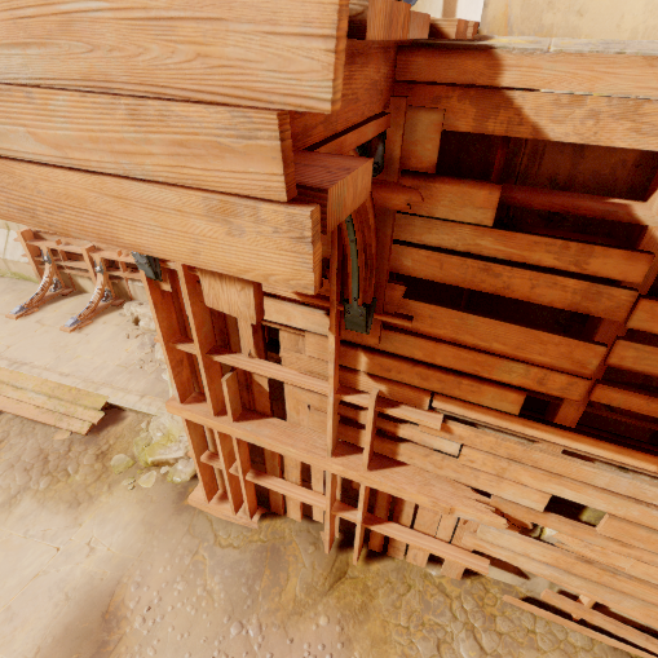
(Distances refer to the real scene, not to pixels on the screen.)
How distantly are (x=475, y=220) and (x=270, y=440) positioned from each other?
253 centimetres

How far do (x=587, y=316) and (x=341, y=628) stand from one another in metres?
3.57

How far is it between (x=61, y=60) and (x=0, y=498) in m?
6.88

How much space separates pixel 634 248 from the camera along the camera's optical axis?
1921 millimetres

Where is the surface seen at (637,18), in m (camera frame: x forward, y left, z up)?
(2.20, -1.66, 1.67)

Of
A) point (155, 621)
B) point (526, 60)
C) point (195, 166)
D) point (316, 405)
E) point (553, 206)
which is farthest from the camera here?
point (155, 621)

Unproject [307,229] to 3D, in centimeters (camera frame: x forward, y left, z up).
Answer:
(88, 5, 21)

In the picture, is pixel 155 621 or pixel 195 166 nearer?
pixel 195 166

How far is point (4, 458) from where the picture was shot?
6326mm

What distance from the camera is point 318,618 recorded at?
3988mm

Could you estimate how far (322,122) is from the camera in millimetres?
1330

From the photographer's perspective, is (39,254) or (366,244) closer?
(366,244)

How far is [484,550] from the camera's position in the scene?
139 inches

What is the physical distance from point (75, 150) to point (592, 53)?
185cm

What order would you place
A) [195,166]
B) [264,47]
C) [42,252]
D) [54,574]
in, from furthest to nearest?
[42,252], [54,574], [195,166], [264,47]

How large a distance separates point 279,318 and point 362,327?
0.69 metres

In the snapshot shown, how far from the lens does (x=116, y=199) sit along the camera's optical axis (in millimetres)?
1059

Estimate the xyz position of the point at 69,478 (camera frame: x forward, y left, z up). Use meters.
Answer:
(5.94, 3.68, -2.13)

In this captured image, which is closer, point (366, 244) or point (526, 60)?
point (526, 60)

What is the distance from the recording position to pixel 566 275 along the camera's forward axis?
82.3 inches

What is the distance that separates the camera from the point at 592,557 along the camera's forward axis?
3.07 metres

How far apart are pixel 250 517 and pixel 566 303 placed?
410 centimetres

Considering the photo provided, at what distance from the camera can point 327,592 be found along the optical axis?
4.17m
